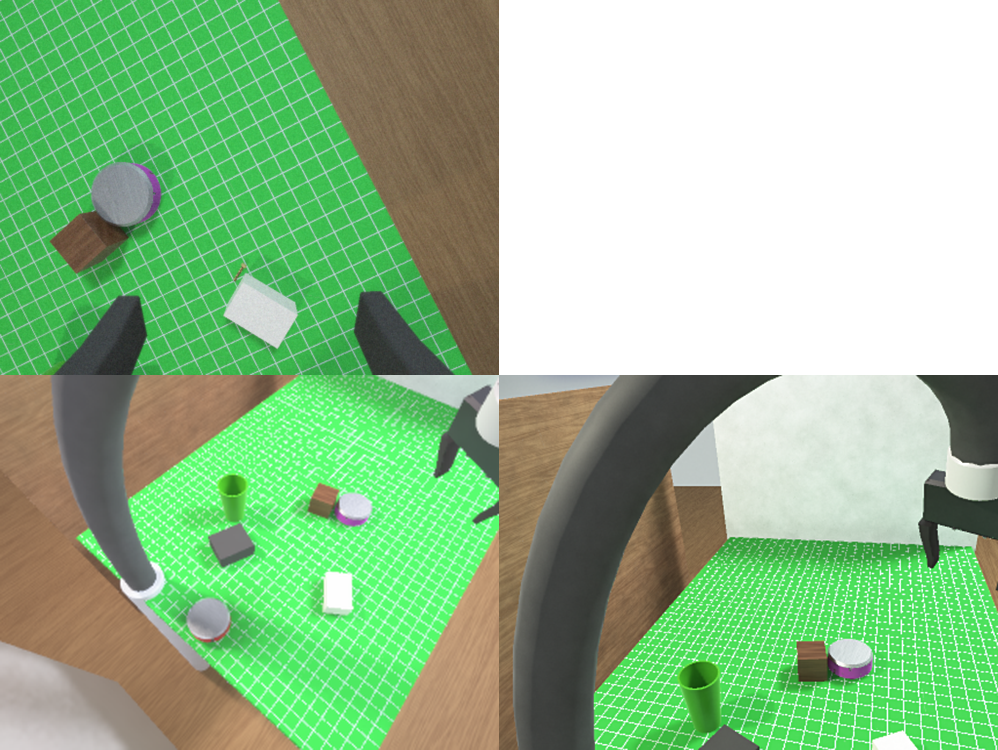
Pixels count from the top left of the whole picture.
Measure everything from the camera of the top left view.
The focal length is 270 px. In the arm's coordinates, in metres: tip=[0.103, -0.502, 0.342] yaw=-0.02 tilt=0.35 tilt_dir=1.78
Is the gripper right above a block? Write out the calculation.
Block: pixel (261, 311)
Spot straight below the gripper: (265, 215)
Error right in the picture ≈ -0.006 m
Error up in the picture ≈ -0.115 m
Picture right, in the arm's axes = (cos(yaw), sin(yaw)) = (cos(-0.02), sin(-0.02)) = (1.000, -0.020)
Picture up, in the arm's axes = (-sin(yaw), cos(yaw)) = (0.020, 1.000)
Move = error right × picture right + error up × picture up = -0.006 × (1.000, -0.020) + (-0.115) × (0.020, 1.000) = (-0.008, -0.115) m
New position = tip + move = (0.103, -0.502) + (-0.008, -0.115) = (0.095, -0.617) m
Length of the move = √((-0.008)² + (-0.115)²) = 0.115 m
Lined up (within 0.02 m)? 0.115 ≥ 0.02, so no
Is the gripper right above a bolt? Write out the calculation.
Bolt: pixel (243, 266)
Spot straight below the gripper: (265, 215)
Error right in the picture ≈ -0.032 m
Error up in the picture ≈ -0.068 m
Picture right, in the arm's axes = (cos(yaw), sin(yaw)) = (cos(-0.02), sin(-0.02)) = (1.000, -0.020)
Picture up, in the arm's axes = (-sin(yaw), cos(yaw)) = (0.020, 1.000)
Move = error right × picture right + error up × picture up = -0.032 × (1.000, -0.020) + (-0.068) × (0.020, 1.000) = (-0.033, -0.067) m
New position = tip + move = (0.103, -0.502) + (-0.033, -0.067) = (0.070, -0.569) m
Length of the move = √((-0.033)² + (-0.067)²) = 0.075 m
Lined up (within 0.02 m)? 0.075 ≥ 0.02, so no
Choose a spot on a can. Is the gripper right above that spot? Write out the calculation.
Can: pixel (126, 194)
Spot straight below the gripper: (265, 215)
Error right in the picture ≈ -0.179 m
Error up in the picture ≈ 0.034 m
Picture right, in the arm's axes = (cos(yaw), sin(yaw)) = (cos(-0.02), sin(-0.02)) = (1.000, -0.020)
Picture up, in the arm's axes = (-sin(yaw), cos(yaw)) = (0.020, 1.000)
Move = error right × picture right + error up × picture up = -0.179 × (1.000, -0.020) + 0.034 × (0.020, 1.000) = (-0.178, 0.038) m
New position = tip + move = (0.103, -0.502) + (-0.178, 0.038) = (-0.075, -0.464) m
Length of the move = √((-0.178)² + 0.038²) = 0.182 m
Lined up (within 0.02 m)? 0.182 ≥ 0.02, so no
